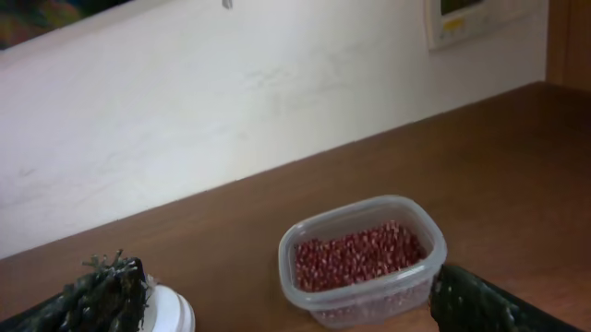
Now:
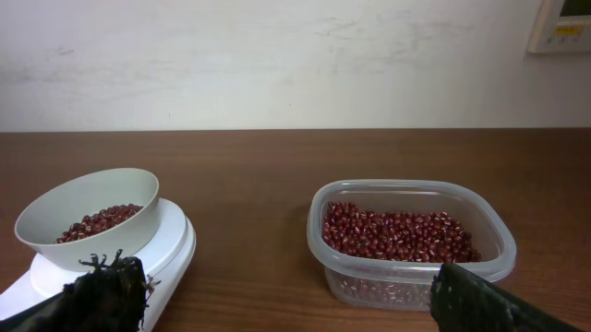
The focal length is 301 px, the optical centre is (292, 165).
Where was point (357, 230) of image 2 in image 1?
[324, 261]
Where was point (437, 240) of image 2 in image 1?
[391, 248]
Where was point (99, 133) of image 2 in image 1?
[81, 234]
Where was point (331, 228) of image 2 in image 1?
[302, 267]
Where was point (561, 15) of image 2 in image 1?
[443, 14]
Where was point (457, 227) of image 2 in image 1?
[404, 231]
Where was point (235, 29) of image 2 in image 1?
[177, 105]
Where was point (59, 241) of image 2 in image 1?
out of view
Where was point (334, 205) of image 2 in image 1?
[299, 245]
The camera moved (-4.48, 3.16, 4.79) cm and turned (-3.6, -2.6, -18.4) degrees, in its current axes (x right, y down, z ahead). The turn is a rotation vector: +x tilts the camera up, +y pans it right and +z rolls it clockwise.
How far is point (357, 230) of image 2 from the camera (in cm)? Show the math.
Same point in image 1: (324, 261)
Lens distortion: small
With the camera's turn undone = (324, 261) rotated by (3.6, 2.6, 18.4) degrees = (308, 248)
Parallax in x = 308 − 357 = -49 px
Pixels from centre = 308 − 292 = 16 px
Depth = (focal length × move right − pixels from centre × move ahead) ÷ parallax = (301 × (-4.48) − 16 × 4.79) ÷ (-49) = (-1348.48 − 76.64) ÷ (-49) = -1425.12 ÷ (-49) = 29.1 cm
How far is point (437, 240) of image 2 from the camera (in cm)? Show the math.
Same point in image 1: (391, 248)
Lens distortion: small
With the camera's turn undone = (391, 248) rotated by (3.6, 2.6, 18.4) degrees = (376, 258)
Parallax in x = 376 − 437 = -61 px
Pixels from centre = 376 − 292 = 84 px
Depth = (focal length × move right − pixels from centre × move ahead) ÷ parallax = (301 × (-4.48) − 84 × 4.79) ÷ (-61) = (-1348.48 − 402.36) ÷ (-61) = -1750.84 ÷ (-61) = 28.7 cm
